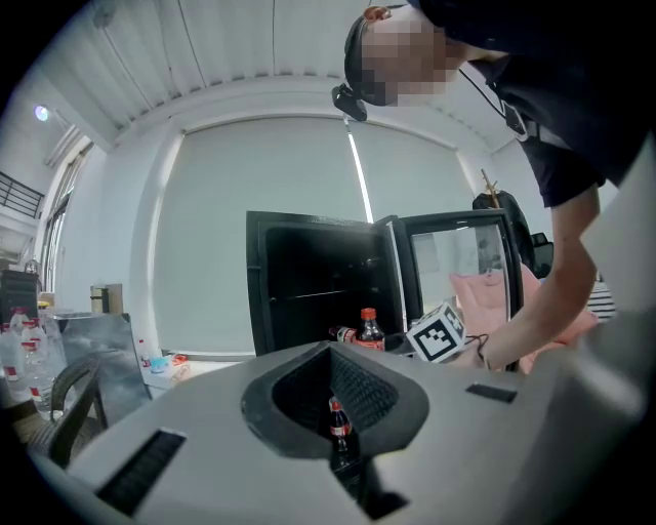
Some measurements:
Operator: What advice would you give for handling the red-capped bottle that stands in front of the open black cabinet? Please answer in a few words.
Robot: Grip gently, keep upright, avoid shaking.
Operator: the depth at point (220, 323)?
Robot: around 938 mm
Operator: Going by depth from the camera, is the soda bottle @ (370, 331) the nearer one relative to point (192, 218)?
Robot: yep
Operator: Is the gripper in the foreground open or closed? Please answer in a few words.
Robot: It appears to be open.
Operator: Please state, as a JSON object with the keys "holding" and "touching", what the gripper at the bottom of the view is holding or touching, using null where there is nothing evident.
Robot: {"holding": null, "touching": null}
